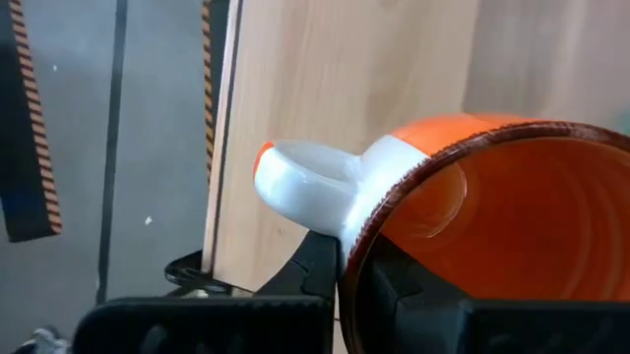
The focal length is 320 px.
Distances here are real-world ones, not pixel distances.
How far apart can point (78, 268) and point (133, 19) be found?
1.341 metres

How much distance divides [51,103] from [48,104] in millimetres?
27

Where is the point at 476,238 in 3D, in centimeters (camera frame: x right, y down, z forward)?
(6.5, 2.4, 12.9)

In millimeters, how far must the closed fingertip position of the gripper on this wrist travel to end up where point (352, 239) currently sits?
31

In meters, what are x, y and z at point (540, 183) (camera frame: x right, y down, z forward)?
(0.079, 0.001, 0.111)

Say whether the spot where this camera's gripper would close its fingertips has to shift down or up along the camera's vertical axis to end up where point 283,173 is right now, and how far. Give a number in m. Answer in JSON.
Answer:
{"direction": "up", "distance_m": 0.021}

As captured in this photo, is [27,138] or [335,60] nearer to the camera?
[335,60]

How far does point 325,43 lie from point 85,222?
192.1cm

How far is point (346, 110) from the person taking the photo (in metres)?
0.256

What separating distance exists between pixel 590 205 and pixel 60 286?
235.5cm

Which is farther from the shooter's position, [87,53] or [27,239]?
[27,239]

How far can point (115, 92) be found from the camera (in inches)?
60.97

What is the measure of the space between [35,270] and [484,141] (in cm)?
251.8

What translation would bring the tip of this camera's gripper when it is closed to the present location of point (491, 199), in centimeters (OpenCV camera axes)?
(5.8, -1.2, 1.5)

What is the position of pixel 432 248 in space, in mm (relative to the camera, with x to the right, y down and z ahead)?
(48, 29, 133)

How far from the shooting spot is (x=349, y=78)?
0.253 m

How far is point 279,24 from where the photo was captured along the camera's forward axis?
27.1 cm

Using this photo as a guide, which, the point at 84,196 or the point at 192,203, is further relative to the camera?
the point at 84,196

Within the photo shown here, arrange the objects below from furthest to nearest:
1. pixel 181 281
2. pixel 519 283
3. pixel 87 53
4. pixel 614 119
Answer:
pixel 87 53 → pixel 181 281 → pixel 614 119 → pixel 519 283

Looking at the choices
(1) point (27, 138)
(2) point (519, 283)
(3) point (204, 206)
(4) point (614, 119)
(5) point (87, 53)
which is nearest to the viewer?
(2) point (519, 283)

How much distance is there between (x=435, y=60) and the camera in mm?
232

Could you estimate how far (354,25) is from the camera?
0.819 ft

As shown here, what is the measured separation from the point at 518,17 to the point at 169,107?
1460mm

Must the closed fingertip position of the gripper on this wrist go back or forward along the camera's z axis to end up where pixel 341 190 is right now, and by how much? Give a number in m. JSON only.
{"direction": "back", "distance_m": 0.022}

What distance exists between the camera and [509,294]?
0.118 m

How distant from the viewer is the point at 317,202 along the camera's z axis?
88 millimetres

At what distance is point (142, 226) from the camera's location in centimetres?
153.6
